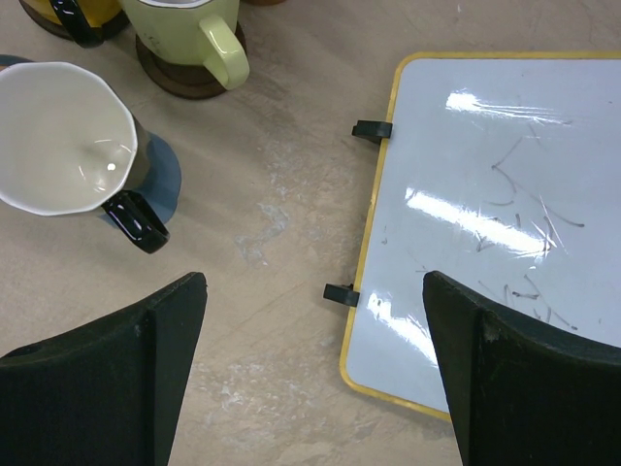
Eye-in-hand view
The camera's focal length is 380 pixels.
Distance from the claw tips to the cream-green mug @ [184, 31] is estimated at 18.7 centimetres.
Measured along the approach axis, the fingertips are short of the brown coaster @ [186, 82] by 22.1 centimetres.
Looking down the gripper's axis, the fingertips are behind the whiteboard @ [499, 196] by 13.2 centimetres.
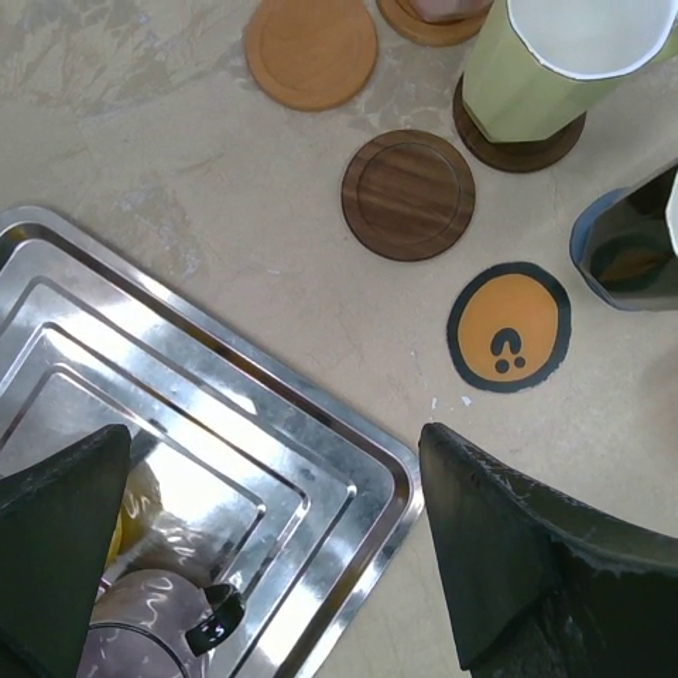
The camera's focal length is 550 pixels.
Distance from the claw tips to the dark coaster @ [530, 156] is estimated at 31.3 centimetres.
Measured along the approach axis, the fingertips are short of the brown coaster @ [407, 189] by 24.4 centimetres.
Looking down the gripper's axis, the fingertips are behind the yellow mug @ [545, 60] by 19.1 centimetres.
